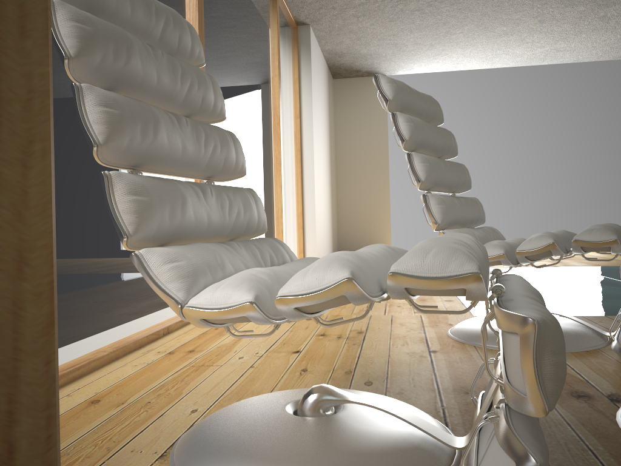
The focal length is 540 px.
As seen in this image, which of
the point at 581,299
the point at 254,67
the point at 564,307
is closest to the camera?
the point at 564,307

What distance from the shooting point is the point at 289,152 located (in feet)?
16.2

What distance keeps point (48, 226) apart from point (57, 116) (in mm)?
1295

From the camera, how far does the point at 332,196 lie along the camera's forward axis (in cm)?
696

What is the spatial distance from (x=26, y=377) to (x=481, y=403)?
3.08ft

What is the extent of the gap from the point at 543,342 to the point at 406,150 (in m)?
1.40

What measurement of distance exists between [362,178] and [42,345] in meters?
7.18

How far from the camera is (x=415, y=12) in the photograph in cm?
522

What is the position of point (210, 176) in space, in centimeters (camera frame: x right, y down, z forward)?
(-24, -10, 128)

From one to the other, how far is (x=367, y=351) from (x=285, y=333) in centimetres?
43

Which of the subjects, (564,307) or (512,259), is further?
(564,307)

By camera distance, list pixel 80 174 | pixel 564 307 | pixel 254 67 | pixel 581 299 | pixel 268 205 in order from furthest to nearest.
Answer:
1. pixel 268 205
2. pixel 254 67
3. pixel 581 299
4. pixel 564 307
5. pixel 80 174

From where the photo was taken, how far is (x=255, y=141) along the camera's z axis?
3.72m

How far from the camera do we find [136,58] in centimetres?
103

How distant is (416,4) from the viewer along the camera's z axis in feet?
16.5

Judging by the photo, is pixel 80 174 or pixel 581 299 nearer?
pixel 80 174

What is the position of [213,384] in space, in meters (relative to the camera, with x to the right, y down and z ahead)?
(-0.26, 0.45, 1.44)

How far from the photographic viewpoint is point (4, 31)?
359 mm

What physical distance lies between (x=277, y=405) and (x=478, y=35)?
18.8 feet

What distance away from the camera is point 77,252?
159cm

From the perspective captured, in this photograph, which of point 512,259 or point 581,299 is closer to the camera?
point 512,259

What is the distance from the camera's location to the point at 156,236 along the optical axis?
92 cm

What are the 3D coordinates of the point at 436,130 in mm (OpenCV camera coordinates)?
(503, -342, 2138)
